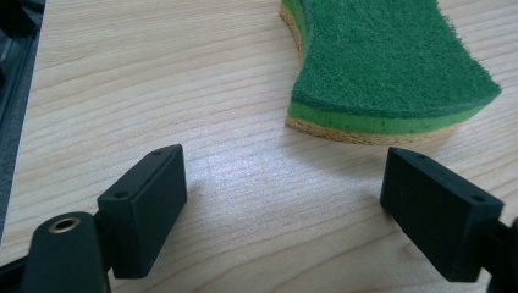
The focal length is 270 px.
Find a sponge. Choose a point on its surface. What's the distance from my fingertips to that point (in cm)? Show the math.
Where the fingertips would meet: pixel (281, 164), depth ~ 11.4 cm
Sponge: pixel (385, 67), depth ~ 10.0 cm
Forward = object depth - fingertip depth = 10.0 - 11.4 = -1.4 cm
Right of the fingertips ~ 3.8 cm
Down from the fingertips ~ -3.8 cm
Distance = sqrt(forward**2 + right**2 + down**2) = sqrt((-1.4)**2 + 3.8**2 + (-3.8)**2) = 5.6 cm
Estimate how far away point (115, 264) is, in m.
0.065
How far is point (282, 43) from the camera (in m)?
0.146
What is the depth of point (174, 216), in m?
0.081
